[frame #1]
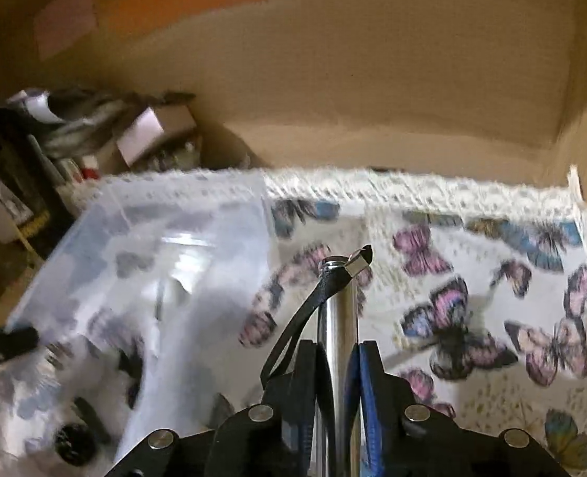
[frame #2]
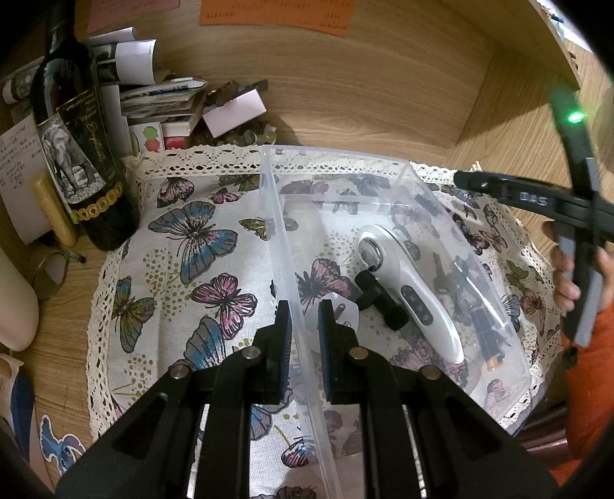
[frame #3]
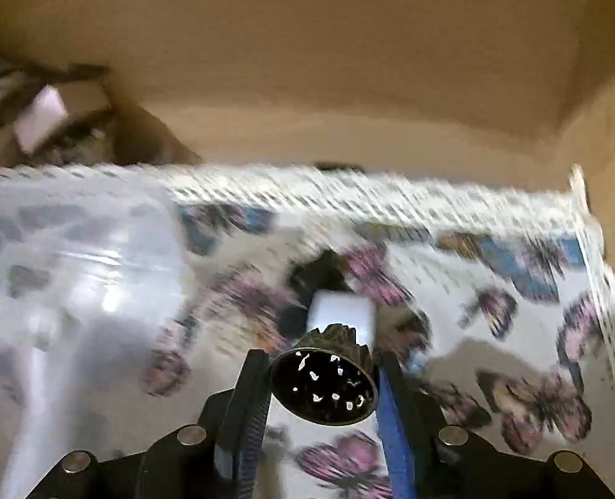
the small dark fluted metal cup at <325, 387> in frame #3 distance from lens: 11.3 centimeters.
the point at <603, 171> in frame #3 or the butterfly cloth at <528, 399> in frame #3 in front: The butterfly cloth at <528, 399> in frame #3.
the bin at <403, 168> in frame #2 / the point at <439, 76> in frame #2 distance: 26.3 centimeters.
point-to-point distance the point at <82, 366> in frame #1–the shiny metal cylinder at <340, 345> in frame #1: 19.7 centimeters.
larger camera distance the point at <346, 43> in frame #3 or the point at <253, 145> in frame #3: The point at <253, 145> in frame #3.
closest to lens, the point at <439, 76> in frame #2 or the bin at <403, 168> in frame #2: The bin at <403, 168> in frame #2.
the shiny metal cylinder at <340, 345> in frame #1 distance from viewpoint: 10.6 centimeters.
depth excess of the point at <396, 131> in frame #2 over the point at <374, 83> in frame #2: 7.9 centimeters.
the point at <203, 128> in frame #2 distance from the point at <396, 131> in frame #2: 33.2 centimeters.
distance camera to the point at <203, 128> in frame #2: 23.8 centimeters.
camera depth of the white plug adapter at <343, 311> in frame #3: 19.4 centimeters.
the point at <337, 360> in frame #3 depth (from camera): 11.0 centimeters.
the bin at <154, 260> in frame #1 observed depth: 28.7 centimeters.
